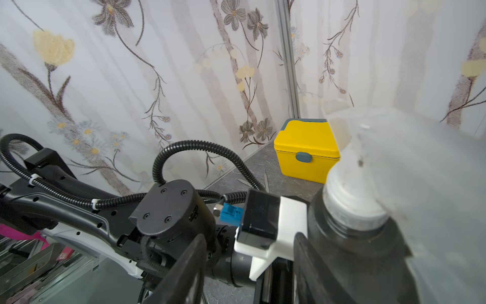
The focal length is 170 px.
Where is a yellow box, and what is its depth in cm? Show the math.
Position in the image: (306, 147)
Edge pixels: (306, 179), (307, 119)
Size in the image = √((307 - 306)² + (179 - 119)²) = 60 px
True size ≈ 19.9 cm
Depth = focal length × true size / size in the image = 170 × 19.9 / 60 = 56.4 cm
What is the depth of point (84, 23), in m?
0.439
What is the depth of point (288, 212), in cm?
11.9
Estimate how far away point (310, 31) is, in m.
0.647
